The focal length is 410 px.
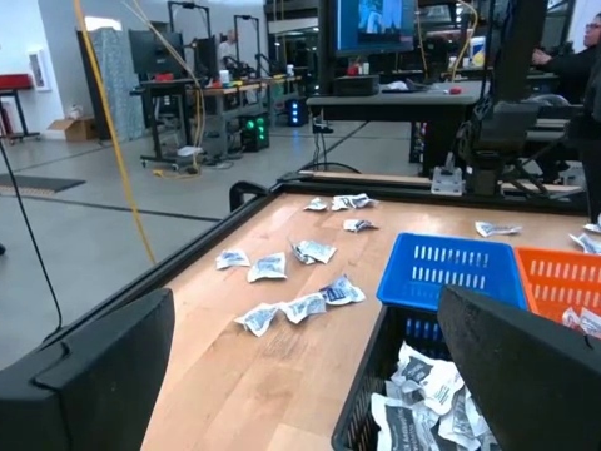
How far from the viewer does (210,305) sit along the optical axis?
439mm

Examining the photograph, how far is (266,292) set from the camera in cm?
46.3

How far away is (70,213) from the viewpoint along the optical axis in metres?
2.88

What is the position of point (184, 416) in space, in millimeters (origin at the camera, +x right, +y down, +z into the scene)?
(-88, 144, 297)

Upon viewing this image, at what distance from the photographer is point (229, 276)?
0.50m

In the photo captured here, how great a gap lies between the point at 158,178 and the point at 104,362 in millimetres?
3910

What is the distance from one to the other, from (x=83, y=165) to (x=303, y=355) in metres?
4.51

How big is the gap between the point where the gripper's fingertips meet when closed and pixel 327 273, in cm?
39.4

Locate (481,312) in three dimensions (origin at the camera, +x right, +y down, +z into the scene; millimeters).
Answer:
(39, 19, 91)

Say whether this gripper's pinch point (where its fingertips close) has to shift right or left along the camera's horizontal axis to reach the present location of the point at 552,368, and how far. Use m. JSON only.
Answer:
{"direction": "right", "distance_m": 0.042}

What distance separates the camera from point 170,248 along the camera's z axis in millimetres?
2326

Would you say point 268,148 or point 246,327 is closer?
point 246,327

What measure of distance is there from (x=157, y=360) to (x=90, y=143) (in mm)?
5590

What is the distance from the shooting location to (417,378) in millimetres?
292

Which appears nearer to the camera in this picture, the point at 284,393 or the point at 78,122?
the point at 284,393

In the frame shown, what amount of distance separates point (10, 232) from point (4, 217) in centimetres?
37.0

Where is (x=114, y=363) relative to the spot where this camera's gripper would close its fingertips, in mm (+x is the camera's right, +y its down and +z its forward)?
(-35, 5, -38)

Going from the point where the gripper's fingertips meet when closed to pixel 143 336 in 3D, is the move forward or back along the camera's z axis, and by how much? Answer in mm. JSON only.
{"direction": "back", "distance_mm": 27}

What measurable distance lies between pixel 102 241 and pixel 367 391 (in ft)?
8.21

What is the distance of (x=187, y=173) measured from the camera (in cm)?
384.0

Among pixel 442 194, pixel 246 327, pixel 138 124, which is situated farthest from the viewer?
pixel 138 124

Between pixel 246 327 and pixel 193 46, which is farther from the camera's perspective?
pixel 193 46

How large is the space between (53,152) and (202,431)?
5271mm

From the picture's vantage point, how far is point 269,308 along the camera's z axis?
423 mm

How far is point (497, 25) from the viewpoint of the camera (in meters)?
0.60

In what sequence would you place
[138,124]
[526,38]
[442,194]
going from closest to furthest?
[526,38]
[442,194]
[138,124]

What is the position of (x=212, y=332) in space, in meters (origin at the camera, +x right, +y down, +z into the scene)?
(-0.088, 0.106, 0.394)
